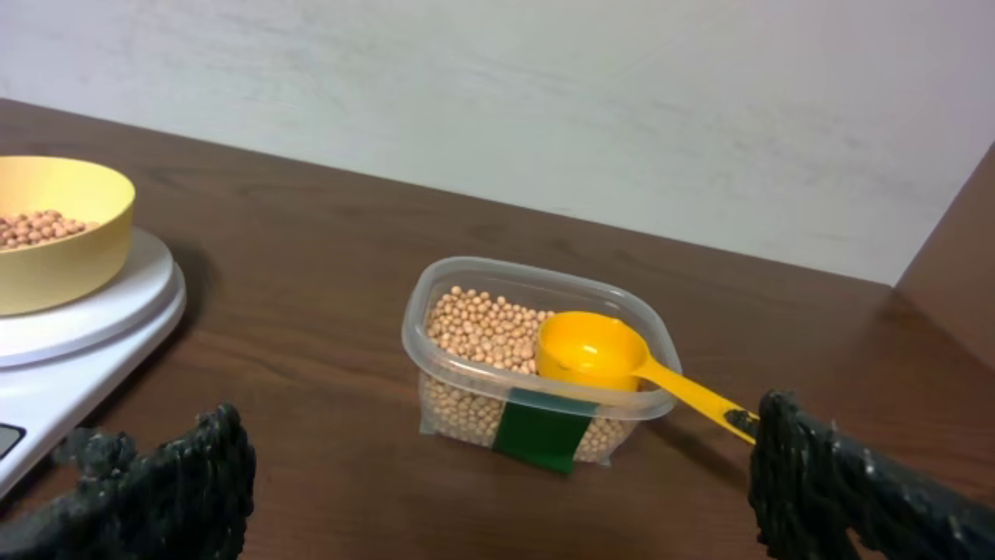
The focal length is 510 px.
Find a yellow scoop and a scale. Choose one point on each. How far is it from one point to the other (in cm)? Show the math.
Yellow scoop: at (593, 350), depth: about 29.8 cm
Scale: at (73, 347), depth: about 26.0 cm
Difference across the image: about 27.8 cm
Depth difference = 29.8 - 26.0 = 3.8 cm
Total distance = sqrt(difference across the image^2 + depth difference^2) = sqrt(27.8^2 + 3.8^2) = 28.1 cm
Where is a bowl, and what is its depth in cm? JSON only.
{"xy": [56, 271], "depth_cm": 25.1}
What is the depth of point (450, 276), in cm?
32.7
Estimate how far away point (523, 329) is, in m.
0.322
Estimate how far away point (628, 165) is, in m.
0.601
